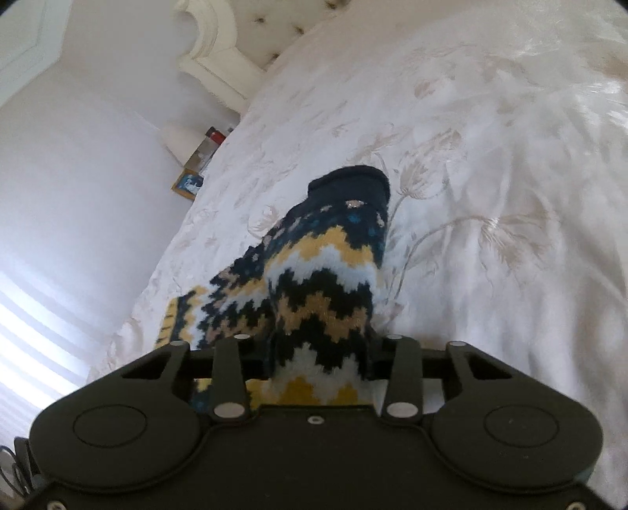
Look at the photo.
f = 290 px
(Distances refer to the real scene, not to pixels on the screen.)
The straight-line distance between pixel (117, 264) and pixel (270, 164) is 108.1 cm.
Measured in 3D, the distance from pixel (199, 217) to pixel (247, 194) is 27.6 cm.
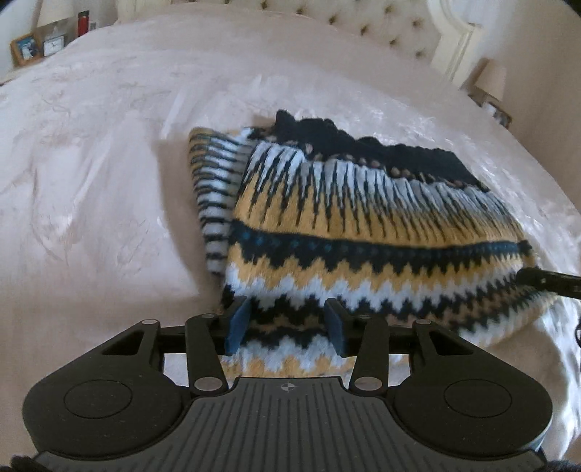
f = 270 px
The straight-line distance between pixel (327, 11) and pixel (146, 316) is 127.5 cm.
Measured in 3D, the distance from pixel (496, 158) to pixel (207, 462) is 74.2 cm.
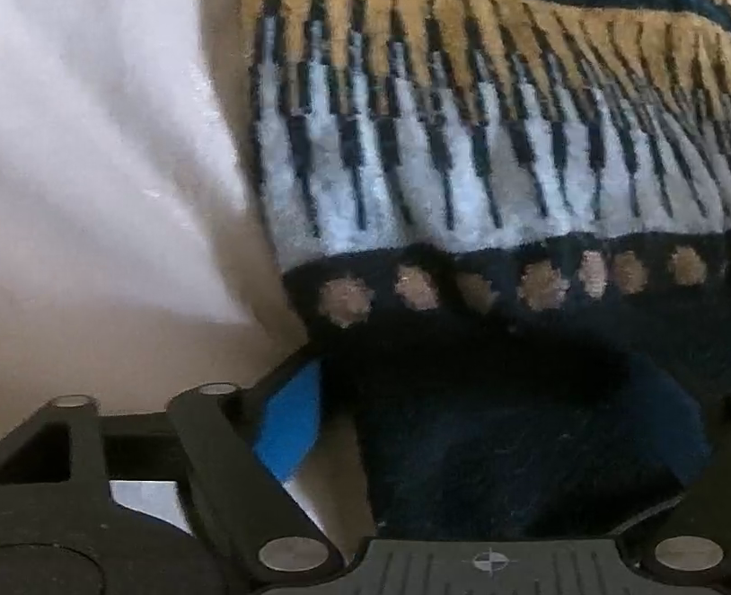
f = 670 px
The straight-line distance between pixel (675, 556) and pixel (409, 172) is 11.2 cm.
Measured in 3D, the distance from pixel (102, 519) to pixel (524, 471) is 9.5 cm.
